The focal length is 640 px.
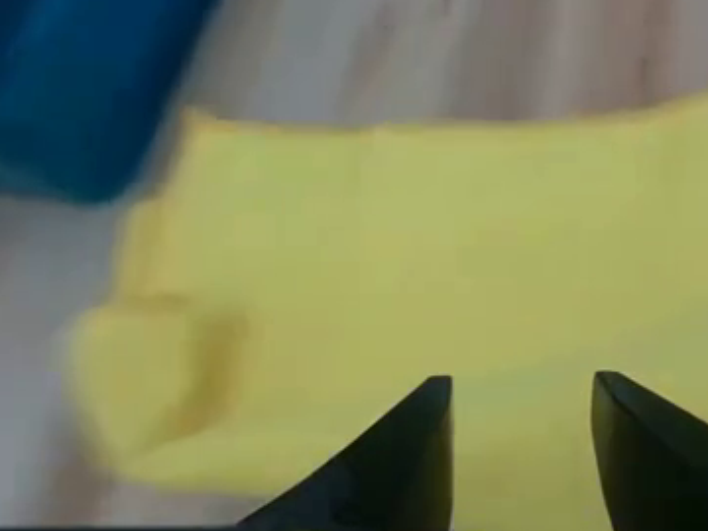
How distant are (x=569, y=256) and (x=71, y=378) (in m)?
0.198

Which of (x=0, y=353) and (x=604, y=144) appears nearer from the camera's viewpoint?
(x=604, y=144)

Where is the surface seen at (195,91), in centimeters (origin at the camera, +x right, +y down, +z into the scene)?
(-7.0, -7.9, 30.7)

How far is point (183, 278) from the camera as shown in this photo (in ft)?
0.871

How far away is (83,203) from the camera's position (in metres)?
0.294

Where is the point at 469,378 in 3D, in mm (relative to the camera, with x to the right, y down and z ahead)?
(37, 36, 201)

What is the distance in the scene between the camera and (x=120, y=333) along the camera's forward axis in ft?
0.787

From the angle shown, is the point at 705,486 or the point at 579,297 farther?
the point at 579,297

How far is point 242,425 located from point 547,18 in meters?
0.190

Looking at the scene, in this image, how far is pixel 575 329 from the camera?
0.633 ft

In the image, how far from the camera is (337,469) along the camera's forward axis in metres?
0.071

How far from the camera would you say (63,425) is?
261mm

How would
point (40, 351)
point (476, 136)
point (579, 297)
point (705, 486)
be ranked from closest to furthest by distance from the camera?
point (705, 486)
point (579, 297)
point (476, 136)
point (40, 351)

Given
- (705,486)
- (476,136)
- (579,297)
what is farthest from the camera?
(476,136)

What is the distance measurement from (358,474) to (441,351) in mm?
143

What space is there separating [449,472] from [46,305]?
9.60 inches

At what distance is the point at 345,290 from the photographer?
0.233 m

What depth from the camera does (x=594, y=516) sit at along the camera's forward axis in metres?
0.170

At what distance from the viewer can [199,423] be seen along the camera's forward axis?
228 millimetres

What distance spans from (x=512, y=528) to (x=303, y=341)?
0.317 ft

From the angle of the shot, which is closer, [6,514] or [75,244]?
[6,514]

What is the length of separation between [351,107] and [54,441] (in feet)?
0.567

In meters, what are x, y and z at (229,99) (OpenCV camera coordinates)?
(-0.053, -0.073, 0.296)
